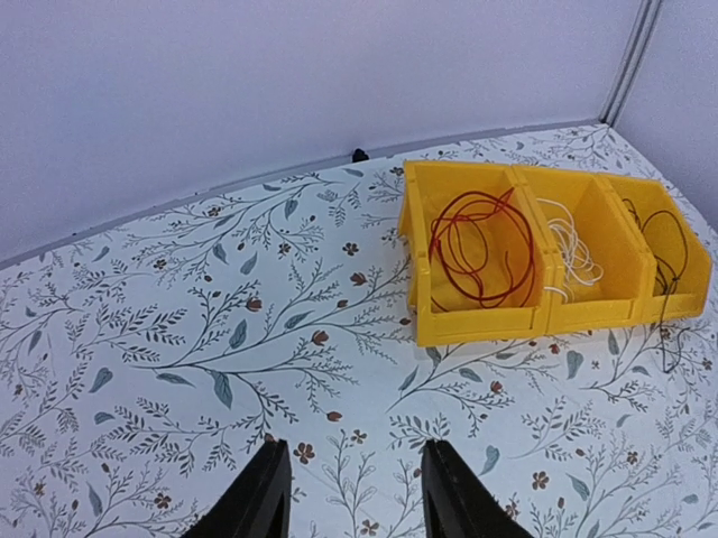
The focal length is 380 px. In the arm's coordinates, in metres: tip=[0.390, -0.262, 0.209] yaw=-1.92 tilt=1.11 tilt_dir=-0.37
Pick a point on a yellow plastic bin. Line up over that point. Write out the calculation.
Yellow plastic bin: pixel (434, 184)
Spot straight below the gripper: (345, 497)
Gap right in the image ≈ 0.086 m
Gap up in the image ≈ 0.284 m
Image right, in the arm's axes = (cos(yaw), sin(yaw)) = (cos(-1.92), sin(-1.92)) = (-0.342, -0.940)
Image up, in the arm's axes = (-sin(yaw), cos(yaw)) = (0.940, -0.342)
Move = gap right × image right + gap up × image up = 0.086 × (-0.342, -0.940) + 0.284 × (0.940, -0.342) = (0.238, -0.178) m
Target = tip + move = (0.390, -0.262) + (0.238, -0.178) = (0.628, -0.440) m
Distance to move = √(0.238² + (-0.178)²) = 0.297 m
Lined up already (within 0.02 m)? 0.297 ≥ 0.02, so no
